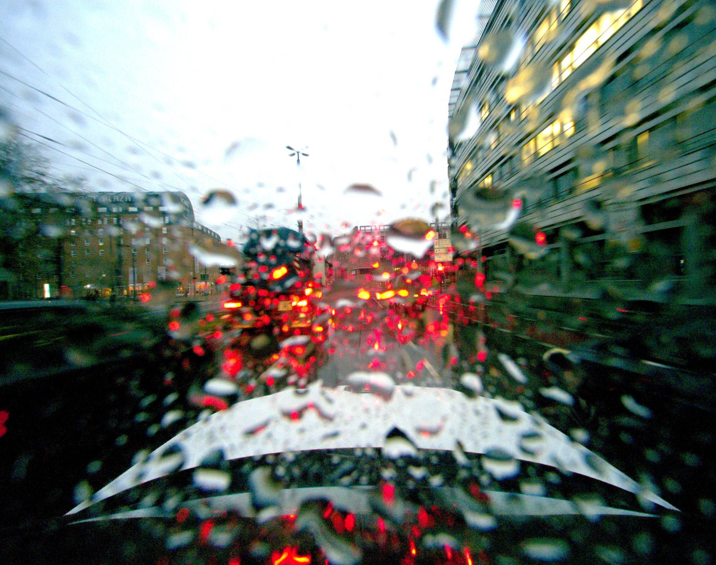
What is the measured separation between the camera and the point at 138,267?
2901 inches

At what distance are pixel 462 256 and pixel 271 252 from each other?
30.2 metres

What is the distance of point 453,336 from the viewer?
34.7 m

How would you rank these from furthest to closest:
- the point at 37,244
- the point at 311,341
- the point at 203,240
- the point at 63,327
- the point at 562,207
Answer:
the point at 37,244 > the point at 203,240 > the point at 562,207 > the point at 311,341 > the point at 63,327

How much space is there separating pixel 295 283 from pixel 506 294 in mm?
18744

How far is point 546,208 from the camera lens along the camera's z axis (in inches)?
457

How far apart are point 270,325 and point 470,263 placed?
31125mm

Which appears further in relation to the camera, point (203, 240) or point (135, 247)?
point (135, 247)

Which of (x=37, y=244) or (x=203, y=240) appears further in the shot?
(x=37, y=244)

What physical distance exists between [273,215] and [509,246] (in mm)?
19864

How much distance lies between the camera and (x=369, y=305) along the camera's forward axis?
14414 millimetres

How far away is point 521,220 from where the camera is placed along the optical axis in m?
19.3

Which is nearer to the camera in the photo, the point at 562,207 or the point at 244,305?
the point at 244,305

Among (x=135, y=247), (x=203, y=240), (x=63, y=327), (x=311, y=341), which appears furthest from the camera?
(x=135, y=247)

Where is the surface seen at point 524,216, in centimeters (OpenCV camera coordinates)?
(1163, -454, 1891)

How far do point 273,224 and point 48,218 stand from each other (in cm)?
3391

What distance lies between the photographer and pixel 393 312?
1452 centimetres

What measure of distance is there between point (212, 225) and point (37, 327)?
53.7 ft

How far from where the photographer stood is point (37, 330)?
212 centimetres

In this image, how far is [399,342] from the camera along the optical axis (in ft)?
46.9

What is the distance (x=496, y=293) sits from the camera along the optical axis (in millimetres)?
24118

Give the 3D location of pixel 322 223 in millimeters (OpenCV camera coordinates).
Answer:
(-1197, -1984, 9319)

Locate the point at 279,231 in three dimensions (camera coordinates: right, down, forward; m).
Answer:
(-2.59, -1.67, 9.07)
